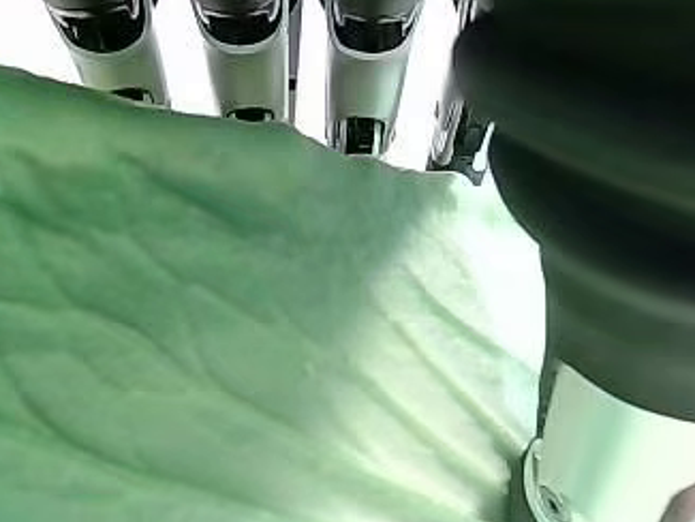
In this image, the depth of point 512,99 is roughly 0.063 meters.
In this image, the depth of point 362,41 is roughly 0.127 meters.
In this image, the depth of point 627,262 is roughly 0.064 meters.
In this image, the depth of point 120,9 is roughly 0.112 meters.
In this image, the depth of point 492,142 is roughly 0.074 meters.
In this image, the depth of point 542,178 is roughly 0.067 meters.
